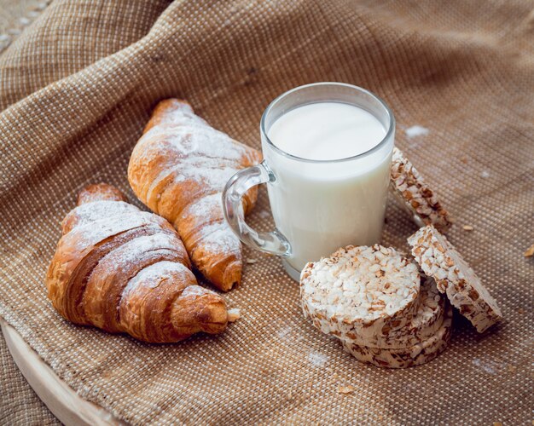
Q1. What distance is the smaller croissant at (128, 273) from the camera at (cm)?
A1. About 58.3 cm from the camera.

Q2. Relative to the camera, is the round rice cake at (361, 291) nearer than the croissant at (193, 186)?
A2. Yes

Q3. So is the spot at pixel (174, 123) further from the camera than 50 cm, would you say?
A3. Yes

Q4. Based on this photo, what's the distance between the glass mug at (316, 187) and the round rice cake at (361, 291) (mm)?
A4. Somewhere around 67 mm.

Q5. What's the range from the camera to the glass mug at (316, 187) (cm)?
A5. Approximately 56.4 cm.

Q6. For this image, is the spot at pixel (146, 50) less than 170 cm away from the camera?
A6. Yes

